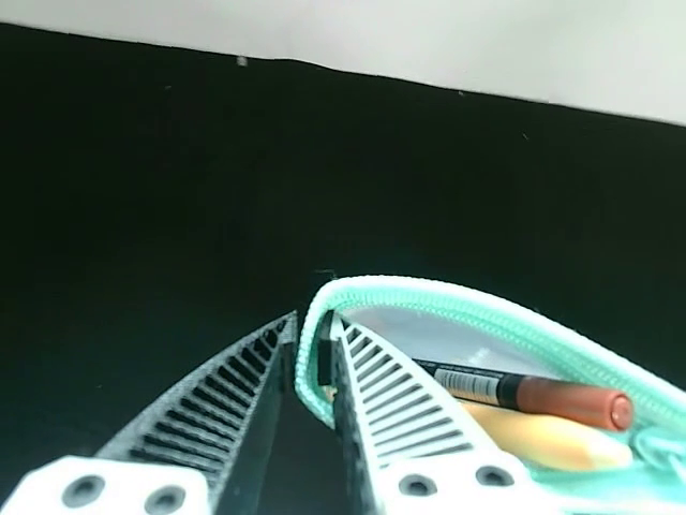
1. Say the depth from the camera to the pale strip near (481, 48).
Depth: 31.3 cm.
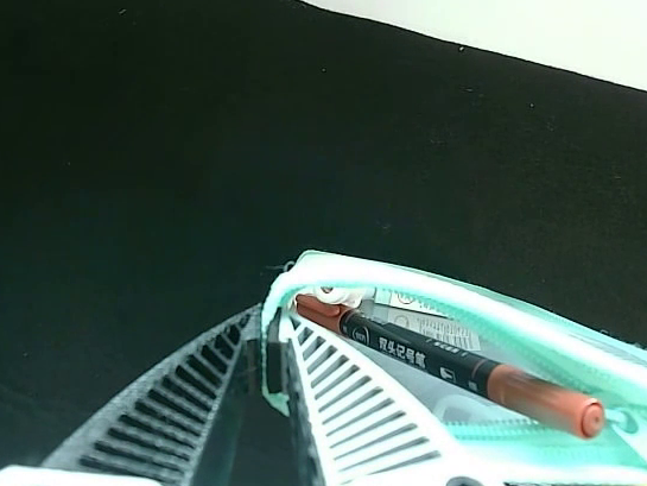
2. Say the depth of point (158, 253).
Depth: 26.7 cm.
